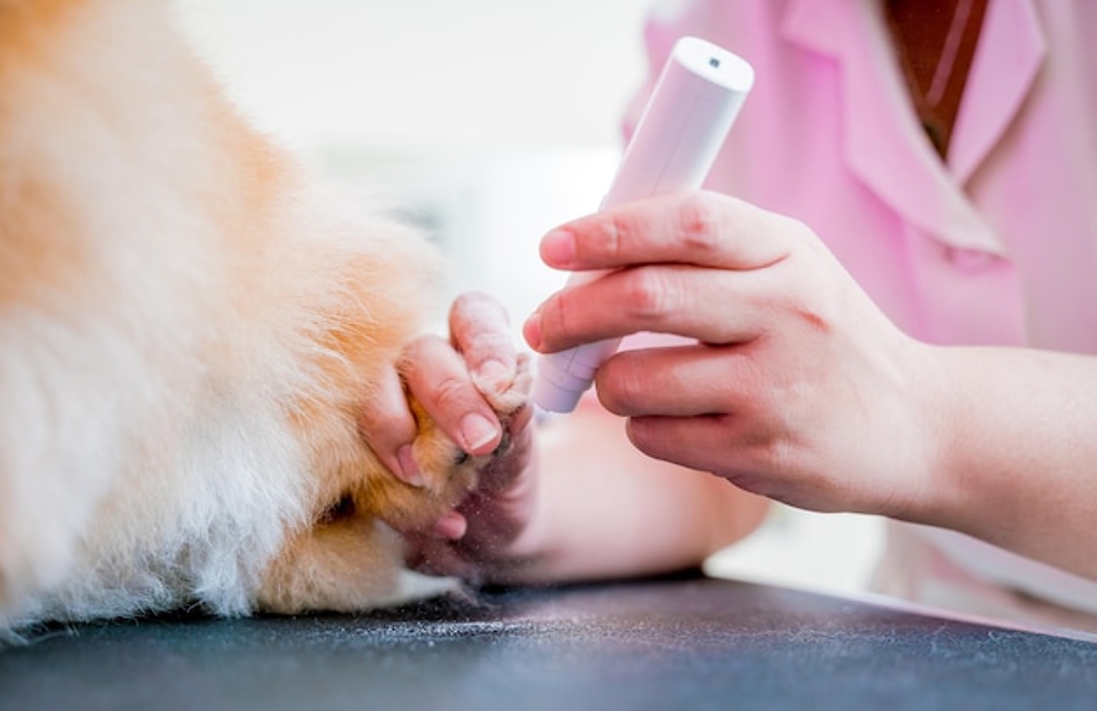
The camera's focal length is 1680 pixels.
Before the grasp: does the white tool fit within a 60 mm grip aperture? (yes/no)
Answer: Yes.
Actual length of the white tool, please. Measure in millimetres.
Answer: 140 mm.
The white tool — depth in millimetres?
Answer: 600 mm.
